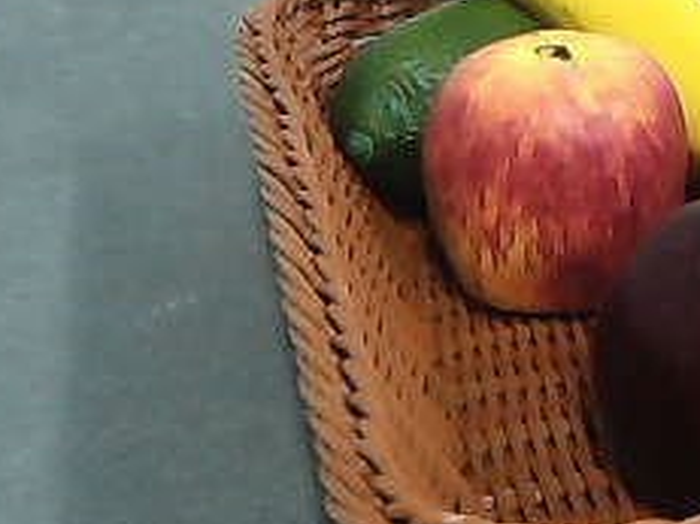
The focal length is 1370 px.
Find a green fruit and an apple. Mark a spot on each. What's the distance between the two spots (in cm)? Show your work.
Green fruit: at (377, 107), depth ≈ 39.4 cm
Apple: at (553, 137), depth ≈ 33.2 cm
Offset across the image ≈ 4.9 cm
Depth offset = 39.4 - 33.2 = 6.2 cm
Total distance = √(offset across the image² + depth offset²) = √(4.9² + 6.2²) = 7.9 cm
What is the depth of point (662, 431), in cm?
28.5
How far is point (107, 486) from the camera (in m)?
0.33
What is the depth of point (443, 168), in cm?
35.0
